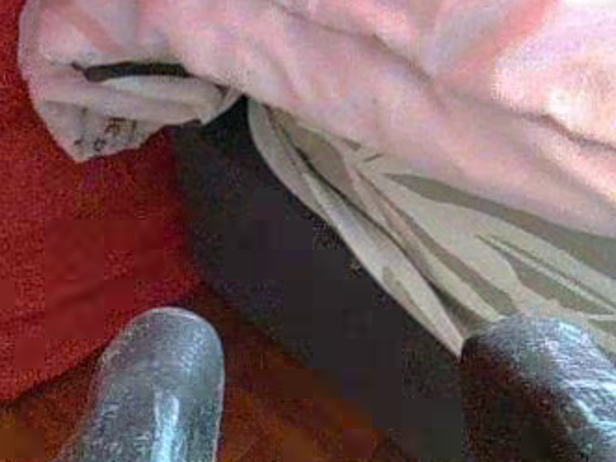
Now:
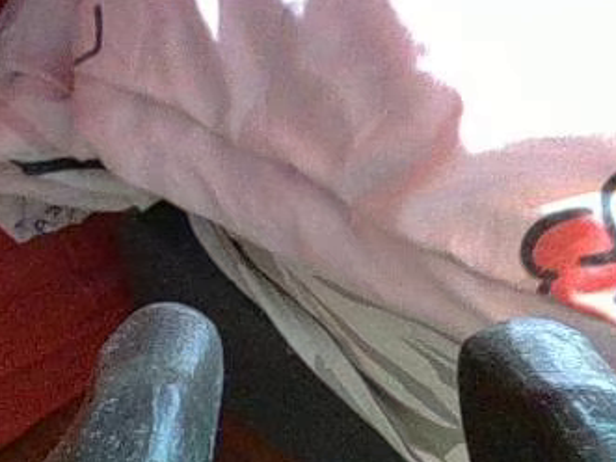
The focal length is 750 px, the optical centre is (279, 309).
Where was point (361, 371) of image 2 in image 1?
[432, 281]
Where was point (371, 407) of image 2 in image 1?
[440, 319]
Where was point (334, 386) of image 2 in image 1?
[400, 301]
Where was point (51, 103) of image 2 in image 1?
[117, 0]
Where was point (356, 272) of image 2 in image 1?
[439, 152]
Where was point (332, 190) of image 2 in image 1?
[417, 60]
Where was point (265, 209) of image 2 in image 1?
[342, 90]
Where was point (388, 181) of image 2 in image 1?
[480, 42]
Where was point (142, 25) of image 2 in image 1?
out of view
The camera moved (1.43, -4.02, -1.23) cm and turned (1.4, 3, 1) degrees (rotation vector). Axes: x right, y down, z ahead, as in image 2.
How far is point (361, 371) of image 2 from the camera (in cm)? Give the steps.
Same point in image 1: (432, 281)
Lens distortion: small
Corrected for the turn = (432, 281) rotated by (-1.4, -3, -1) degrees = (391, 297)
Disparity in y = 297 − 371 = -74 px
Pixels from centre = 297 − 309 = -12 px
Depth = (focal length × move down − pixels from centre × move ahead) / disparity = (750 × (-4.02) − (-12) × (-1.23)) / (-74) = (-3015 − 14.76) / (-74) = -3029.76 / (-74) = 40.9 cm
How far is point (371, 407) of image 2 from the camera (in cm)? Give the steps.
Same point in image 1: (440, 319)
Lens distortion: small
Corrected for the turn = (440, 319) rotated by (-1.4, -3, -1) degrees = (400, 335)
Disparity in y = 335 − 407 = -72 px
Pixels from centre = 335 − 309 = 26 px
Depth = (focal length × move down − pixels from centre × move ahead) / disparity = (750 × (-4.02) − 26 × (-1.23)) / (-72) = (-3015 − (-31.98)) / (-72) = -2983.02 / (-72) = 41.4 cm
